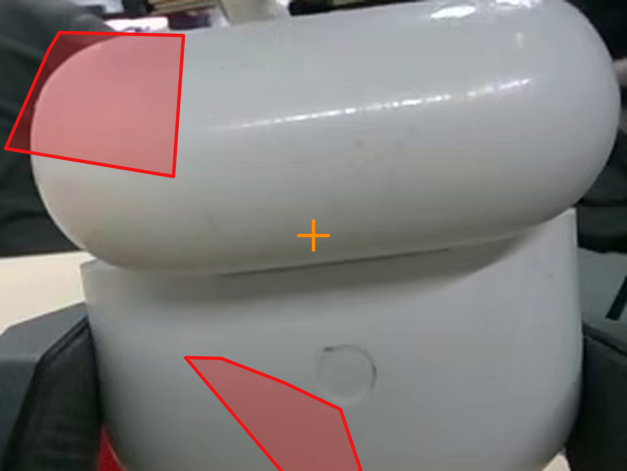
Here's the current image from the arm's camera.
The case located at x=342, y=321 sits 0.083m from the camera.
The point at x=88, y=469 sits 0.084m from the camera.
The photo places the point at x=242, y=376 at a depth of 0.083m.
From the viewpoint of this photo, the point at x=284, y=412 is 0.084m away.
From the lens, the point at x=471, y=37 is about 0.081m away.
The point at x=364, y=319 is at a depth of 0.083m.
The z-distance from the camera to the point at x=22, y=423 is 0.070m.
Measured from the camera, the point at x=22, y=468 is 0.066m away.
